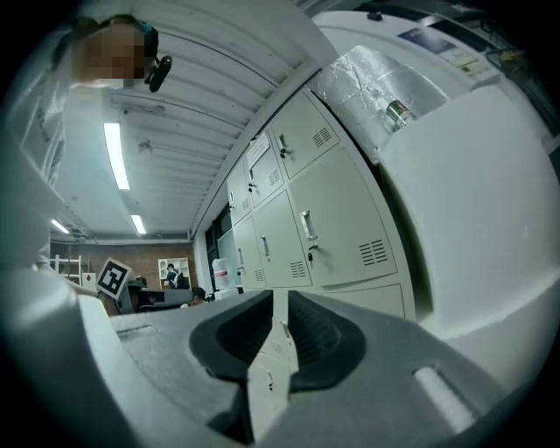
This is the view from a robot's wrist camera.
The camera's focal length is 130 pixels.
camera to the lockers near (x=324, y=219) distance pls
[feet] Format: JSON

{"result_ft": 1.4}

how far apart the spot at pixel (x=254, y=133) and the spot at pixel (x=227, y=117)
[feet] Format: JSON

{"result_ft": 1.4}

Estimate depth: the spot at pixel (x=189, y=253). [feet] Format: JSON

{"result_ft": 14.0}

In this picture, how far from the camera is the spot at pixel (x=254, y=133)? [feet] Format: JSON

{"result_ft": 5.1}

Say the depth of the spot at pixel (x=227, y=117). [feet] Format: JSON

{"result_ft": 4.6}

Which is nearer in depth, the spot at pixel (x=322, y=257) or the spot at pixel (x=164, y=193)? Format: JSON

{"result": "spot at pixel (x=322, y=257)"}

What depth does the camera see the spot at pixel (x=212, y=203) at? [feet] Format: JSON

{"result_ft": 9.2}

